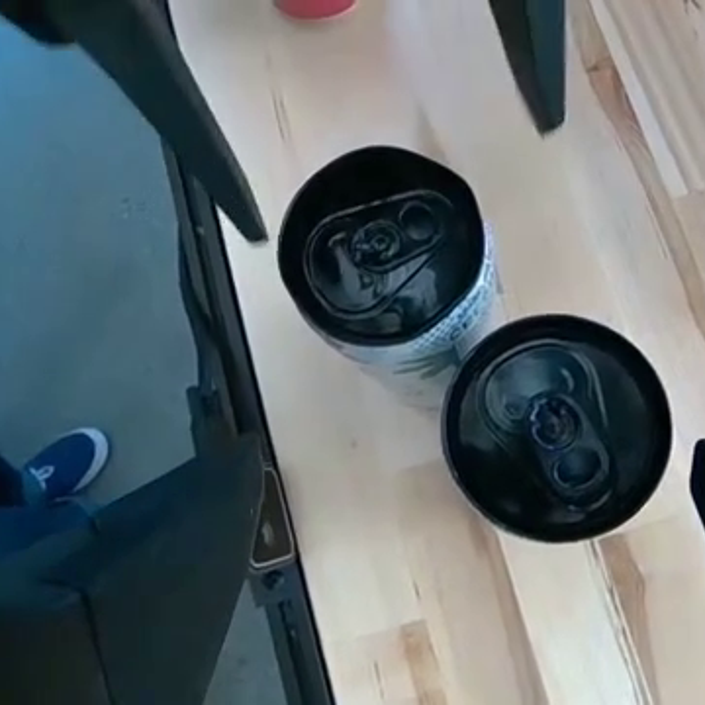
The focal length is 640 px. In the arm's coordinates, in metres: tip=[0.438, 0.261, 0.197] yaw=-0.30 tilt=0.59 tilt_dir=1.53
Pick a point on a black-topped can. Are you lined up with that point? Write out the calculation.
Black-topped can: at (559, 429)
Spot straight below the gripper: (508, 467)
Error right in the image: about 0.012 m
Error up in the image: about 0.009 m
Image right, in the arm's axes = (cos(yaw), sin(yaw)) = (cos(-0.30), sin(-0.30)) = (0.955, -0.296)
Image up, in the arm's axes = (-sin(yaw), cos(yaw)) = (0.296, 0.955)
Move = error right * image right + error up * image up = 0.012 * (0.955, -0.296) + 0.009 * (0.296, 0.955) = (0.014, 0.005) m
Target = tip + move = (0.438, 0.261) + (0.014, 0.005) = (0.452, 0.266) m
Distance to move = sqrt(0.014^2 + 0.005^2) = 0.015 m
Lined up (within 0.02 m)? 0.015 < 0.02, so yes
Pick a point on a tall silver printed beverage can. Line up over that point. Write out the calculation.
Tall silver printed beverage can: at (384, 241)
Spot straight below the gripper: (508, 467)
Error right in the image: about -0.030 m
Error up in the image: about 0.057 m
Image right, in the arm's axes = (cos(yaw), sin(yaw)) = (cos(-0.30), sin(-0.30)) = (0.955, -0.296)
Image up, in the arm's axes = (-sin(yaw), cos(yaw)) = (0.296, 0.955)
Move = error right * image right + error up * image up = -0.030 * (0.955, -0.296) + 0.057 * (0.296, 0.955) = (-0.012, 0.063) m
Target = tip + move = (0.438, 0.261) + (-0.012, 0.063) = (0.426, 0.324) m
Distance to move = sqrt((-0.012)^2 + 0.063^2) = 0.064 m
Lined up already (within 0.02 m)? 0.064 >= 0.02, so no
